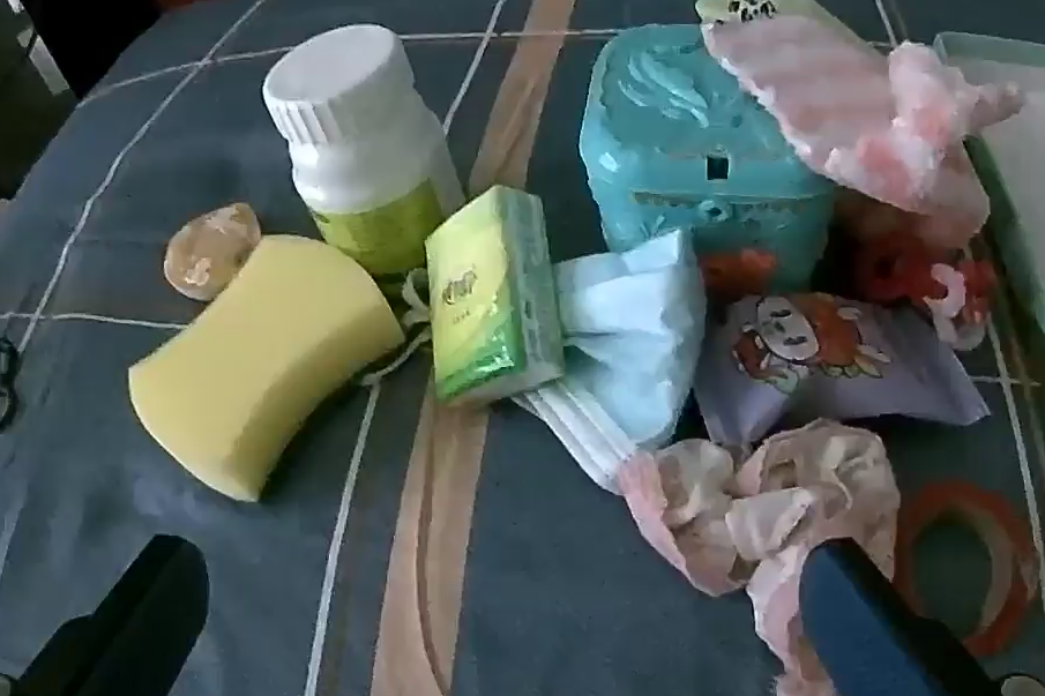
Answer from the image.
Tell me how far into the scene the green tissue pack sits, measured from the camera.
The green tissue pack has a depth from the camera of 8.6 in.
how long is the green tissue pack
The object referred to as the green tissue pack is roughly 2.7 in long.
